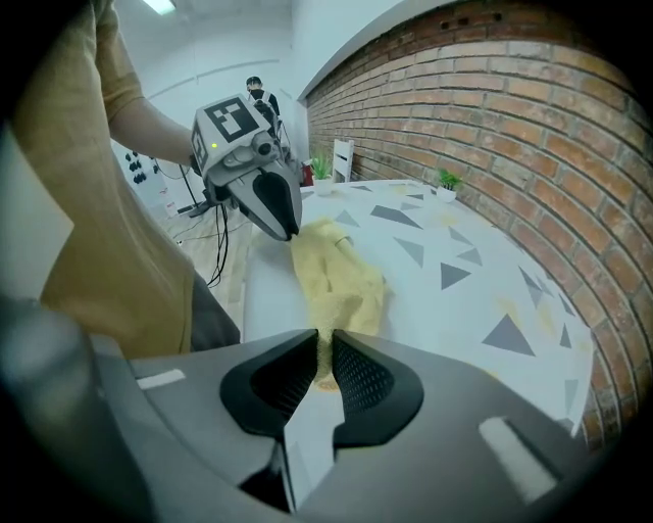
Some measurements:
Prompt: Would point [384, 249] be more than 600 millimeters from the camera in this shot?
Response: No.

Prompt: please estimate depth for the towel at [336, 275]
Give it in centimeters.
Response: 18.6 centimeters.

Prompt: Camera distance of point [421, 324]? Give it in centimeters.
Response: 15.0 centimeters.

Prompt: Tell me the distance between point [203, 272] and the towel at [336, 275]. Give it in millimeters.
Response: 1513 millimeters.

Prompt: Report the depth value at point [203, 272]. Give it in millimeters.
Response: 1162 millimeters.

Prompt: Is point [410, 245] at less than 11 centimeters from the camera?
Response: No.

